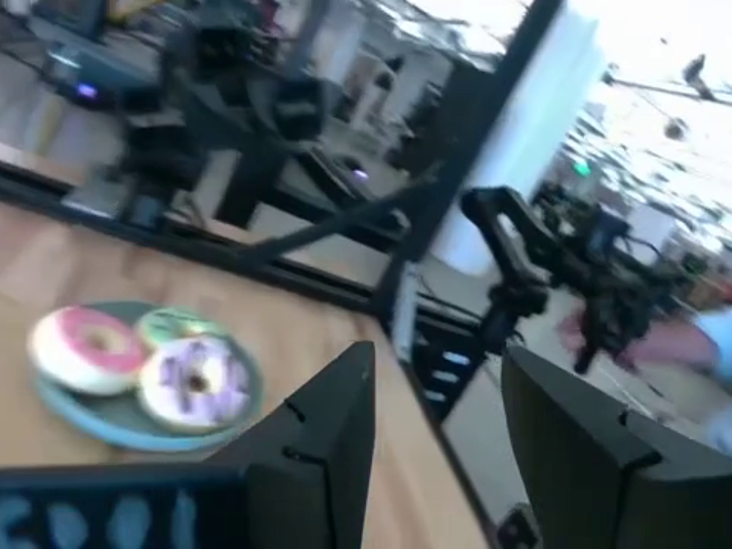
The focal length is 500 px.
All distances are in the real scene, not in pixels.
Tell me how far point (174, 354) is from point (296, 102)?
24.0cm

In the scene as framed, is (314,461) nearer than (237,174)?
Yes

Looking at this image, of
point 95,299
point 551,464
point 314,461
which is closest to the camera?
point 314,461

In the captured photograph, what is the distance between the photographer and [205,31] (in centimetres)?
43.3

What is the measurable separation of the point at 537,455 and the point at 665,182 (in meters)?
4.29

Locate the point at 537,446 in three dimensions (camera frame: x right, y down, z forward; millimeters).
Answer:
(30, 30, 85)

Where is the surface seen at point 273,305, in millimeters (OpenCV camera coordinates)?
(-114, 39, 625)

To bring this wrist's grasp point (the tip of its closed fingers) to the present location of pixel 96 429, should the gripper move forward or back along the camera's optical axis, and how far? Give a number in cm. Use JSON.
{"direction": "forward", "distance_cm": 23.5}

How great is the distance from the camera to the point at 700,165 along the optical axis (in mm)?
3496

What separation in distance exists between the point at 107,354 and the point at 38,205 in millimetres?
316

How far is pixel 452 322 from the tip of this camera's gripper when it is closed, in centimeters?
61.8

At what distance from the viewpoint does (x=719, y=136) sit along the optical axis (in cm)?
341.4

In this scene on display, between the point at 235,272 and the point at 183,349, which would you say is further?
the point at 235,272

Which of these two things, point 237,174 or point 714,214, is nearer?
point 237,174

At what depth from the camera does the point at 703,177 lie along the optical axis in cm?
351.0

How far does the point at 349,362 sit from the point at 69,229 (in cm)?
59.6

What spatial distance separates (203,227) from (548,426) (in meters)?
0.64

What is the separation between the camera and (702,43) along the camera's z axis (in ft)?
10.57

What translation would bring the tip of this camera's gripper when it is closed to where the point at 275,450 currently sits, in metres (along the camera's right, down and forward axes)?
(-0.029, 0.002, -0.047)

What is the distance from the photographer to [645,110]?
11.755 ft

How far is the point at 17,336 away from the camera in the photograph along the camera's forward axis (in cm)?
40.6

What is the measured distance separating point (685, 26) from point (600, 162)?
1.05 meters

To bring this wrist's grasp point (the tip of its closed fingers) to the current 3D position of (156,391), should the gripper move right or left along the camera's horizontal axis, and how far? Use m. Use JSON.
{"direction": "left", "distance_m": 0.164}

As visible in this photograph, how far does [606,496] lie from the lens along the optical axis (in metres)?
0.06

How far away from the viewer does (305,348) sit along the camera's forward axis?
1.862 feet

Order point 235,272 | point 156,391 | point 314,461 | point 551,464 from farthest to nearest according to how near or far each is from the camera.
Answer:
point 235,272 → point 156,391 → point 551,464 → point 314,461

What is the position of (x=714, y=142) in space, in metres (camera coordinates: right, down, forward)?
(2.565, -0.973, 3.438)
